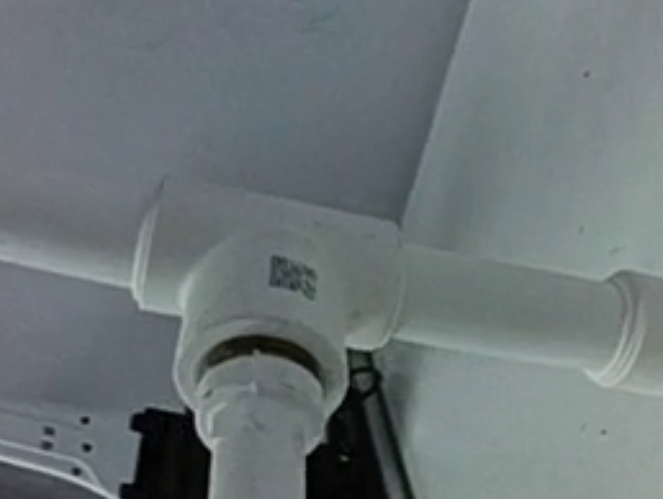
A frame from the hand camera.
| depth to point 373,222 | 8.7 inches |
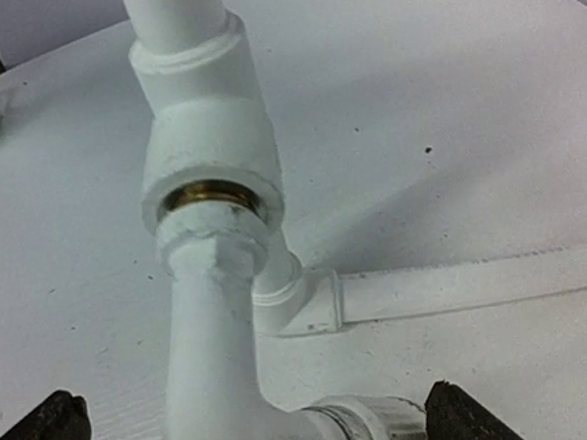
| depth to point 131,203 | 12.8 inches |
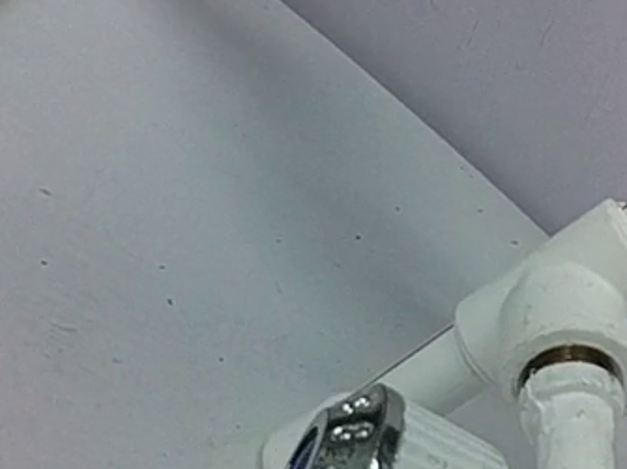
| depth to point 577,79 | 25.5 inches |
